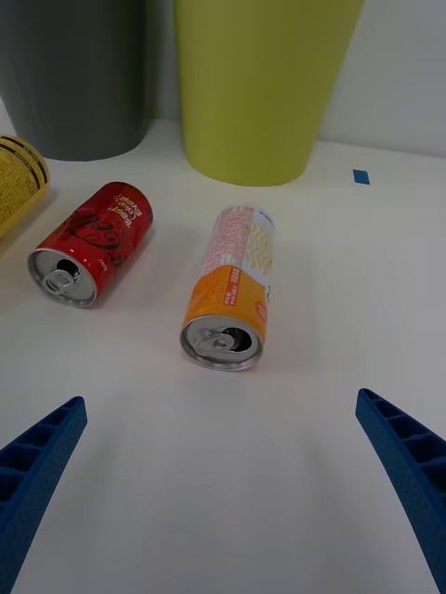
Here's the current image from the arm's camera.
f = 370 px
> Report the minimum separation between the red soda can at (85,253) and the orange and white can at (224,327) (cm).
6.0
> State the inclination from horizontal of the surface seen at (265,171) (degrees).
89
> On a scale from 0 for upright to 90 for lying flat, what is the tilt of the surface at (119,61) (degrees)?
10
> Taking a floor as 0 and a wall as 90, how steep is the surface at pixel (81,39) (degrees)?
78
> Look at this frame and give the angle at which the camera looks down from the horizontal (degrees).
45
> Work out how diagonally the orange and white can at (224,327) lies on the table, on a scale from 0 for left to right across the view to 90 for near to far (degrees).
82
